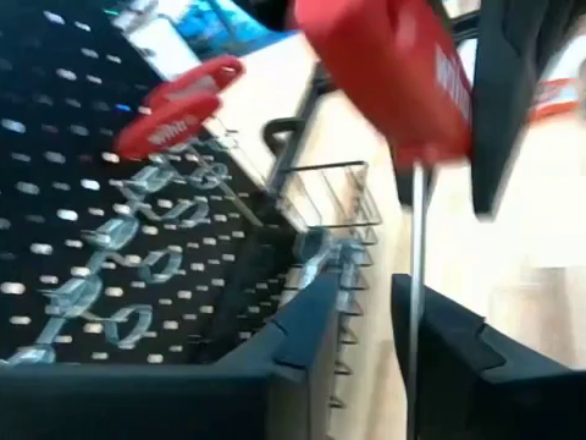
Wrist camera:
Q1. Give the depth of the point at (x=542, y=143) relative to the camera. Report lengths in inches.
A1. Estimated at 15.4in.

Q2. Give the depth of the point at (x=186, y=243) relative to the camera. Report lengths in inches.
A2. Estimated at 12.8in.

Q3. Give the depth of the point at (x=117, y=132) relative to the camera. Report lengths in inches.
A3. Estimated at 11.5in.

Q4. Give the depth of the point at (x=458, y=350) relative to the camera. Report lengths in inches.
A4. Estimated at 2.4in.

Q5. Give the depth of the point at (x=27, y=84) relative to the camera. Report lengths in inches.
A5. Estimated at 9.9in.

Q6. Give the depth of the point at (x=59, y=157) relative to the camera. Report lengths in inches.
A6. Estimated at 10.2in.

